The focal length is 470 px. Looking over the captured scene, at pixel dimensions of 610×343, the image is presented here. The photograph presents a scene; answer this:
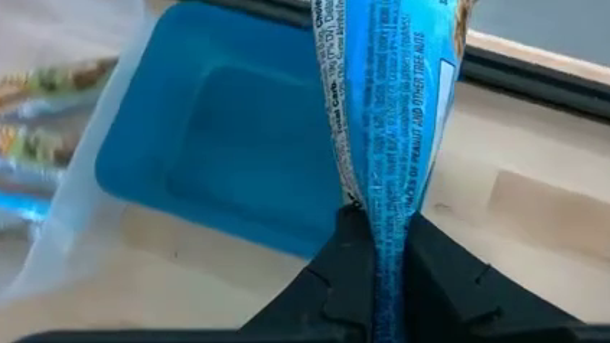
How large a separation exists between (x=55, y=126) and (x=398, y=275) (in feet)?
1.069

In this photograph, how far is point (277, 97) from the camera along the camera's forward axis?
1.136ft

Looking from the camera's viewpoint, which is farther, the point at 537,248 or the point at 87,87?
the point at 87,87

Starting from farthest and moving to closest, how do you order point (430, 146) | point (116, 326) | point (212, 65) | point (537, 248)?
1. point (212, 65)
2. point (116, 326)
3. point (537, 248)
4. point (430, 146)

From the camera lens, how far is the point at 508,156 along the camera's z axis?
0.311 meters

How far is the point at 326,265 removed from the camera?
0.075 metres

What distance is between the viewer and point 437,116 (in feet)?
0.301

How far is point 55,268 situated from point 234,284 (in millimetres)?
110

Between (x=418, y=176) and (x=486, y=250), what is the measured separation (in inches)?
9.33

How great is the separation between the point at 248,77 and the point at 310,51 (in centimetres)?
6.8

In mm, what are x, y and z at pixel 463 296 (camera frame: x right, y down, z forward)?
(22, 17, 64)

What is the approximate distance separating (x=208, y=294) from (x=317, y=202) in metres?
0.095

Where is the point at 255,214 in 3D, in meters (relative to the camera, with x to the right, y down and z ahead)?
(-0.033, 0.029, 0.329)

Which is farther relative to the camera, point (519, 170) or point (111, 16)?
point (111, 16)

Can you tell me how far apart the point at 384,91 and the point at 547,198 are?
0.260 meters

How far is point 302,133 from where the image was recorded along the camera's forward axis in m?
0.338

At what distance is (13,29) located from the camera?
0.392 meters

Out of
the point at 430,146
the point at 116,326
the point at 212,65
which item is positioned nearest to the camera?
the point at 430,146

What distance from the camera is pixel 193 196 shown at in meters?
0.339

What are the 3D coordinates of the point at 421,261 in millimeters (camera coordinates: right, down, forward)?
(19, 15, 77)

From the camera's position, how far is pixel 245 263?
324mm

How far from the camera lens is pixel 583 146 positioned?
0.304 metres

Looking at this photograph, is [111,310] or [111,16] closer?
[111,310]
